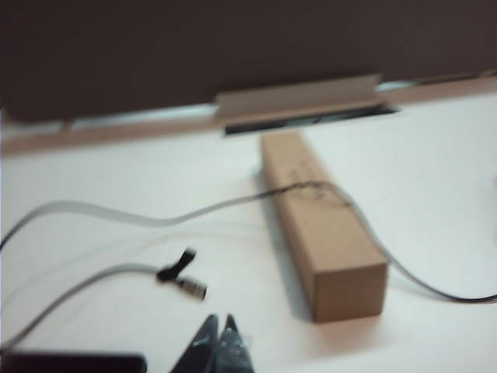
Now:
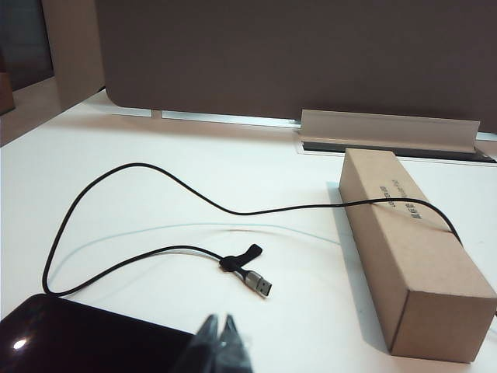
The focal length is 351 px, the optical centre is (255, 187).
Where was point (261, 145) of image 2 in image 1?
[183, 138]
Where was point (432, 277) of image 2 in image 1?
[335, 255]
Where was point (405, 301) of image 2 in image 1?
[316, 282]
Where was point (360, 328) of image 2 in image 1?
[288, 305]
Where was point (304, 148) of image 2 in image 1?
[228, 132]
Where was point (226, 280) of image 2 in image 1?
[164, 291]
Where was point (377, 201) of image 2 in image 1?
[288, 189]
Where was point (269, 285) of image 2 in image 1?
[205, 287]
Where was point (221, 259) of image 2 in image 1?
[158, 272]
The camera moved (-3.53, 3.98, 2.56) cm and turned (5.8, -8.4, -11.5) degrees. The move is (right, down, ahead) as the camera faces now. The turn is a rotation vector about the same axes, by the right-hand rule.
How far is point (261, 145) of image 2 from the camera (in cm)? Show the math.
Same point in image 1: (183, 138)
Lens distortion: small
Corrected for the turn = (183, 138) rotated by (-5.8, 8.4, 11.5) degrees = (243, 166)
Shift in y = 166 - 145 = 21 px
Pixels from centre = 166 - 187 = -21 px
Depth = (focal length * move down - pixels from centre * move ahead) / shift = (351 * 3.98 - (-21) * 2.56) / 21 = (1396.98 - (-53.76)) / 21 = 1450.74 / 21 = 69.1 cm
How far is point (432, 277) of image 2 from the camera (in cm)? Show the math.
Same point in image 1: (335, 255)
Lens distortion: small
Corrected for the turn = (335, 255) rotated by (-5.8, 8.4, 11.5) degrees = (374, 318)
Shift in x = 374 - 432 = -58 px
Pixels from centre = 374 - 255 = 119 px
Depth = (focal length * move right - pixels from centre * move ahead) / shift = (351 * (-3.53) - 119 * 2.56) / (-58) = (-1239.03 - 304.64) / (-58) = -1543.67 / (-58) = 26.6 cm
